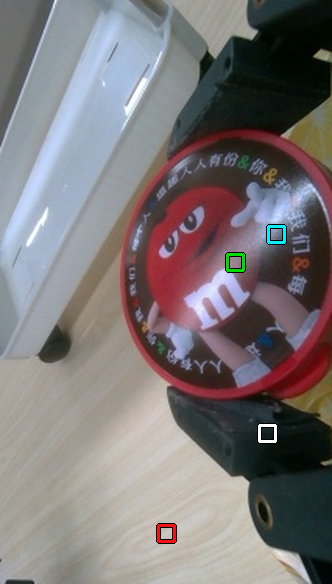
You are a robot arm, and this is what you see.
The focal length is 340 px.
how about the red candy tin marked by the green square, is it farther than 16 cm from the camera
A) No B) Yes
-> A
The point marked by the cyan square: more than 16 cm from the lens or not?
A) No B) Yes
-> A
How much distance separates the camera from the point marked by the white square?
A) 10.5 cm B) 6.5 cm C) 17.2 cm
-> B
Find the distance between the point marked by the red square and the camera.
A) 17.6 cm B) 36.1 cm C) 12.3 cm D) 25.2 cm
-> D
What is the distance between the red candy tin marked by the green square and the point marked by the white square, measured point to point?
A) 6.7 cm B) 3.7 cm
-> B
